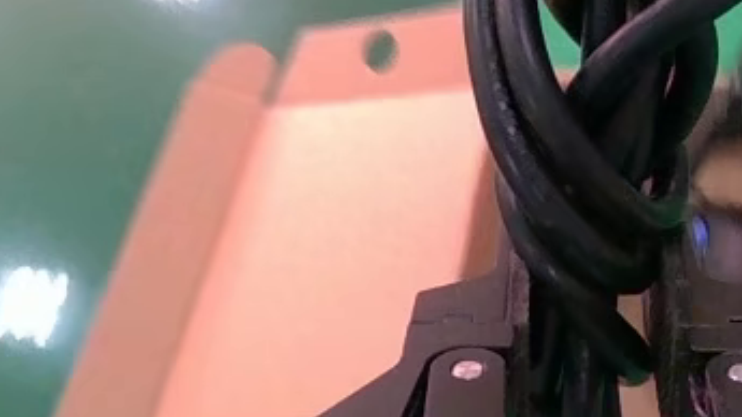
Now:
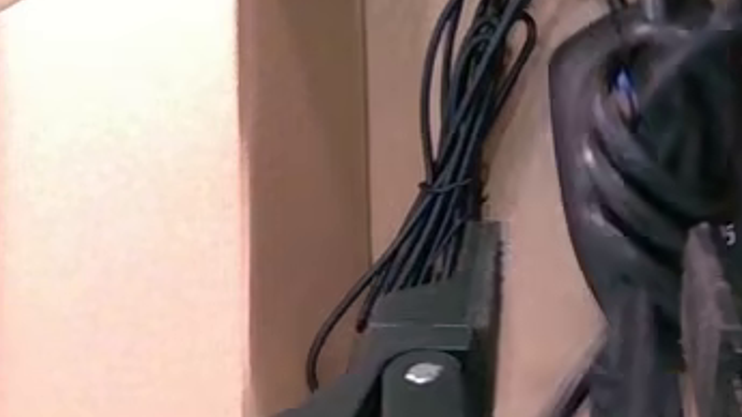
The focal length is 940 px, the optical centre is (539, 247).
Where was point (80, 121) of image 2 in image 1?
[337, 185]
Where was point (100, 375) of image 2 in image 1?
[305, 340]
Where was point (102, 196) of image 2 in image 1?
[341, 232]
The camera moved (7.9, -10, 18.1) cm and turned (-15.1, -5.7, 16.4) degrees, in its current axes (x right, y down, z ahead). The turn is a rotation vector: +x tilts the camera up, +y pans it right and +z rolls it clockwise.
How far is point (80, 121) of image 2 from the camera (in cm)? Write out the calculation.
In image 1: (337, 185)
Lens distortion: small
Without the rotation = (337, 185) rotated by (15.1, 5.7, -16.4) degrees = (380, -18)
Parallax in x = 380 - 80 = 300 px
Pixels from centre = 380 - 539 = -159 px
Depth = (focal length * move right - pixels from centre * move ahead) / parallax = (940 * 7.9 - (-159) * 18.1) / 300 = (7426 - (-2877.9)) / 300 = 10303.9 / 300 = 34.3 cm
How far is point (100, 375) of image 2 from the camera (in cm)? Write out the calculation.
In image 1: (305, 340)
Lens distortion: small
Without the rotation = (305, 340) rotated by (15.1, 5.7, -16.4) degrees = (401, 143)
Parallax in x = 401 - 100 = 301 px
Pixels from centre = 401 - 539 = -138 px
Depth = (focal length * move right - pixels from centre * move ahead) / parallax = (940 * 7.9 - (-138) * 18.1) / 301 = (7426 - (-2497.8)) / 301 = 9923.8 / 301 = 33.0 cm
